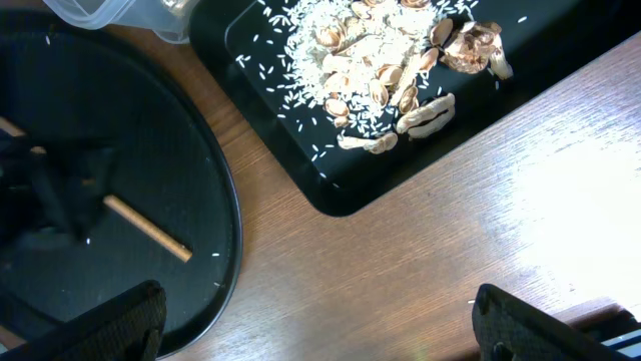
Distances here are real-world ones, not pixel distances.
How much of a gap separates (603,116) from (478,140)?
3.62 inches

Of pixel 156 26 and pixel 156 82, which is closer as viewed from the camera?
pixel 156 26

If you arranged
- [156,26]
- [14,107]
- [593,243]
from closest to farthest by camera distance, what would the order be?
[156,26], [593,243], [14,107]

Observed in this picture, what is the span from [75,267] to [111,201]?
10.2cm

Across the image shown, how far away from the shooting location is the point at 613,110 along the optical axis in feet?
0.806

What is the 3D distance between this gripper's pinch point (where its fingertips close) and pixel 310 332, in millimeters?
277

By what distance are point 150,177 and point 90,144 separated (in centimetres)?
6.5

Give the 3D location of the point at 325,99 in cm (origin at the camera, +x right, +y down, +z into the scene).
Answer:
(0.6, -6.6, 26.6)

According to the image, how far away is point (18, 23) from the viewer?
0.284 metres

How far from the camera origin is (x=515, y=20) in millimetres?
234

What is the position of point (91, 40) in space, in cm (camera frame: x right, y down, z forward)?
(-19.6, -12.1, 28.0)

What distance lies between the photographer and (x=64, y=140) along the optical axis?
31.1 centimetres

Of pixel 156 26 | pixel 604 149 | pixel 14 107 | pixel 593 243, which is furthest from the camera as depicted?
pixel 14 107

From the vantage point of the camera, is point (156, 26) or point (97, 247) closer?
point (156, 26)

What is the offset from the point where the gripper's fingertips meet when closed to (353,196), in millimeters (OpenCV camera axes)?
(30, -21, 184)

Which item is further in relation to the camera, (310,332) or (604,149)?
(310,332)

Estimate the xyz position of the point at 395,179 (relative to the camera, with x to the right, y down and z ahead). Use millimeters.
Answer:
(61, 0, 257)

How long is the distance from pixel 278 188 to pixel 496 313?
232 mm

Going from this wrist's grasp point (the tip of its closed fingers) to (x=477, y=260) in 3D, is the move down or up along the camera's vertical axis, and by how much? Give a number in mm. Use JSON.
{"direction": "down", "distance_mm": 38}

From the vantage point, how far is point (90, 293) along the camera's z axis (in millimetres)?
364

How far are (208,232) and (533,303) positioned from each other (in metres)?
0.314

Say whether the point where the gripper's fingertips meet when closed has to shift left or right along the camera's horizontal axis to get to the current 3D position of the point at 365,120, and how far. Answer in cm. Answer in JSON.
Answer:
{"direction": "right", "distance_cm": 3.9}

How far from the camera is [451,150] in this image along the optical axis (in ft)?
0.772

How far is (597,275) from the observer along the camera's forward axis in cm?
28.4

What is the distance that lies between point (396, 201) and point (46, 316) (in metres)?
0.428

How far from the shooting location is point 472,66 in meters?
0.234

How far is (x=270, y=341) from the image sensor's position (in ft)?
1.155
